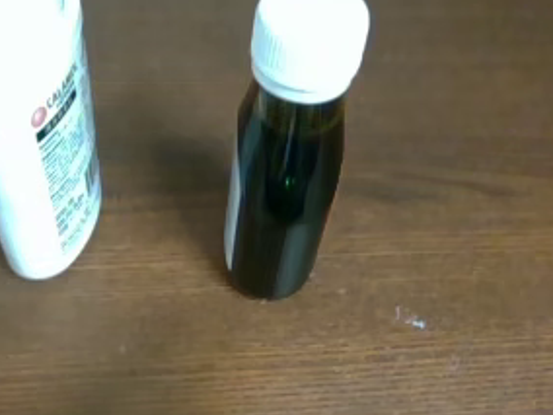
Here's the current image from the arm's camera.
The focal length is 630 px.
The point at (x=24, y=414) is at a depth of 199 mm.
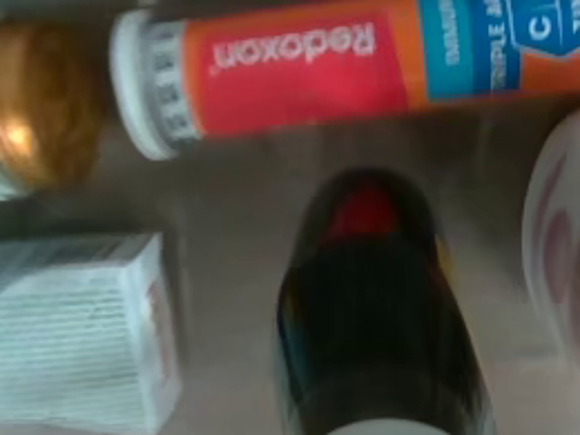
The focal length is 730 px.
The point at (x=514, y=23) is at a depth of 152 mm.
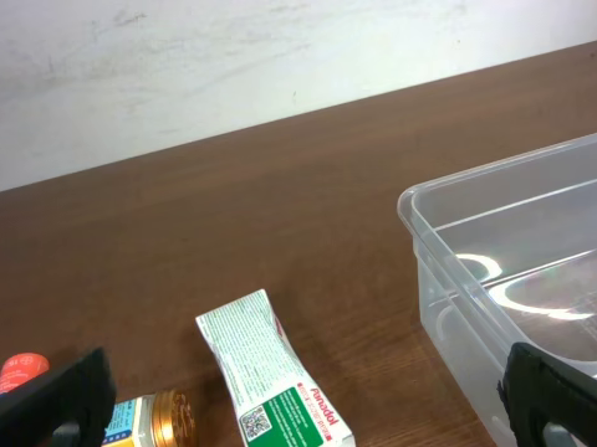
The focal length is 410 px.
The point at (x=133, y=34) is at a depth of 503 mm.
